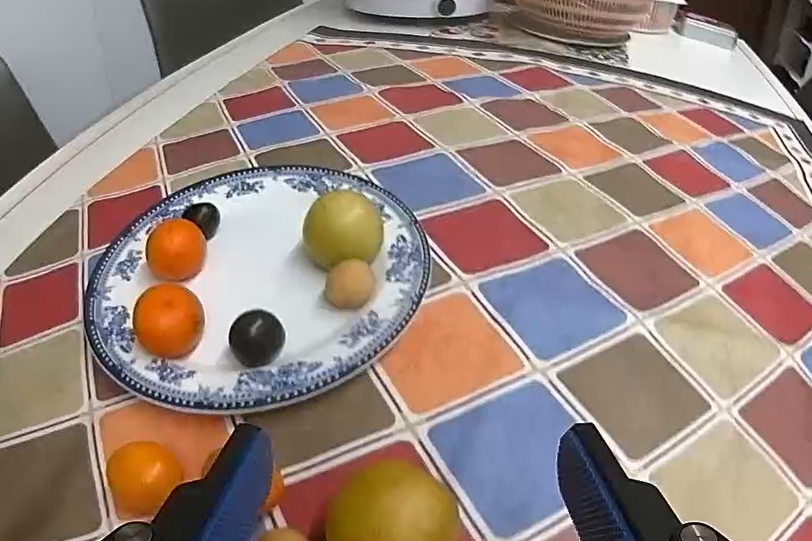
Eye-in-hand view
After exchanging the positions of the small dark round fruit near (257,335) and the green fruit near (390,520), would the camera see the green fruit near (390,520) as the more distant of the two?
yes
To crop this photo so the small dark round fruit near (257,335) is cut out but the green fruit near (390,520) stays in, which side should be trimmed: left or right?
left
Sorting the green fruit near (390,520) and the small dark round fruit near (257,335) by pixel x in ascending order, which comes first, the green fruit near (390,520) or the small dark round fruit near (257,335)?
the small dark round fruit
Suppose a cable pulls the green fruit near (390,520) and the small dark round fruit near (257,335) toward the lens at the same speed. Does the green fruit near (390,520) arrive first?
yes
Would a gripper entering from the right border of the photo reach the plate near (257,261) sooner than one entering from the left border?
no
